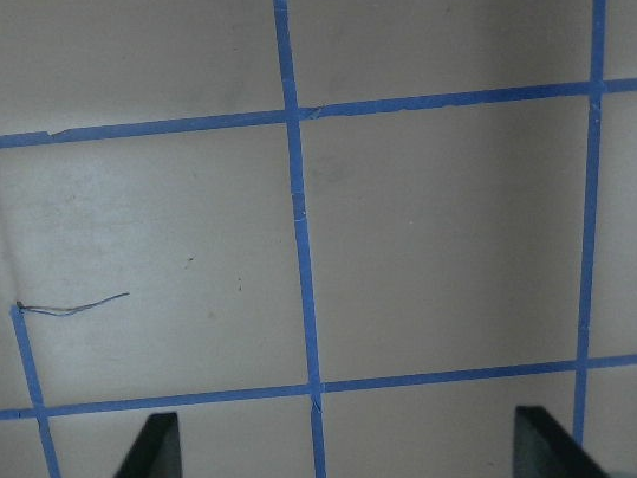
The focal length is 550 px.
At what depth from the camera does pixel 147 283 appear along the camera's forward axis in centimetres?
45.9

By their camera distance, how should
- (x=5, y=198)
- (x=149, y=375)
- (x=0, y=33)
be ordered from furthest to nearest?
(x=149, y=375) > (x=5, y=198) > (x=0, y=33)

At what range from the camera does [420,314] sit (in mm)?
479

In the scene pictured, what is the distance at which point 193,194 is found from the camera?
44.0 centimetres

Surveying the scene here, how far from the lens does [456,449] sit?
20.42 inches

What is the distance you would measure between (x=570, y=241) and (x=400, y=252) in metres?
0.143

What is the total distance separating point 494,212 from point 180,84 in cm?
27.2

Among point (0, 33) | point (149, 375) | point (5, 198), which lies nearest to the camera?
point (0, 33)

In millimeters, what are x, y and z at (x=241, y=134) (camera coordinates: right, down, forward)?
(-60, -82, 428)

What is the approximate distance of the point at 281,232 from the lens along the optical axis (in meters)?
0.452

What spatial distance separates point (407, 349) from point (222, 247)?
18.4cm

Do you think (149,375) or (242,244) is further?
(149,375)

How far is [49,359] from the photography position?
0.473 metres

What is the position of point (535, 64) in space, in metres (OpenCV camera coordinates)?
(0.168, -0.135, 0.425)

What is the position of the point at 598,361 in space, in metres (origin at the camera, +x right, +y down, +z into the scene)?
(0.250, 0.109, 0.500)

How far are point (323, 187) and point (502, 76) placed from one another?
0.163m

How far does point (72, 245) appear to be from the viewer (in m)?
0.446

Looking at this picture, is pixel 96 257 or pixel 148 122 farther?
pixel 96 257

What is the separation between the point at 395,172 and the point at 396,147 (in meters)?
0.020

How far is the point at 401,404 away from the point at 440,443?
0.056 m

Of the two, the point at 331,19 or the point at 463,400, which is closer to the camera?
the point at 331,19

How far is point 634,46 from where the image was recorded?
0.425 meters

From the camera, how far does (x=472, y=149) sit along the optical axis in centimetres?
44.1
